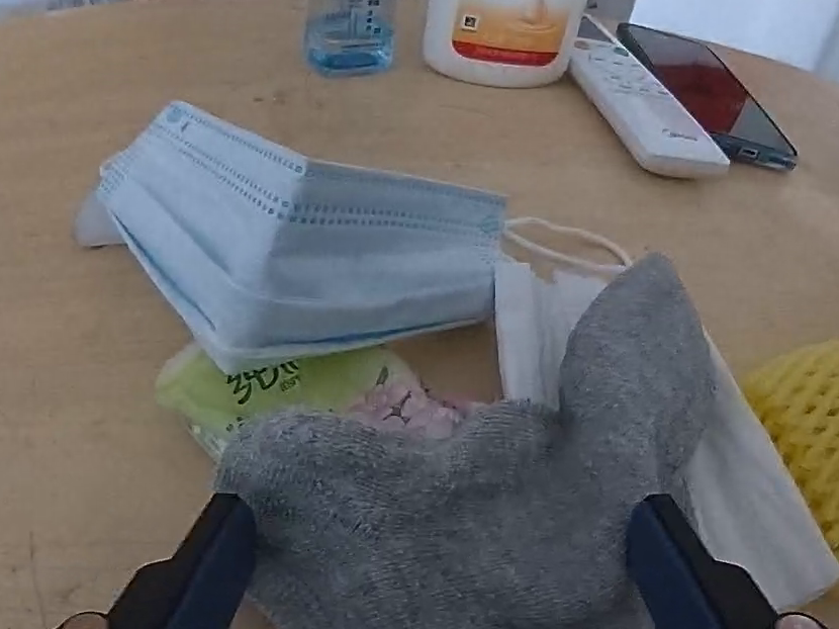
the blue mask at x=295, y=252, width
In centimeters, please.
~4.8 cm.
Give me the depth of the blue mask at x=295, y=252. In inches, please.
~5.1 in.
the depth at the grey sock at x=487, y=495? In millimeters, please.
~122 mm.
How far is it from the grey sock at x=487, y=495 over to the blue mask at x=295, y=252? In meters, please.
~0.064 m.
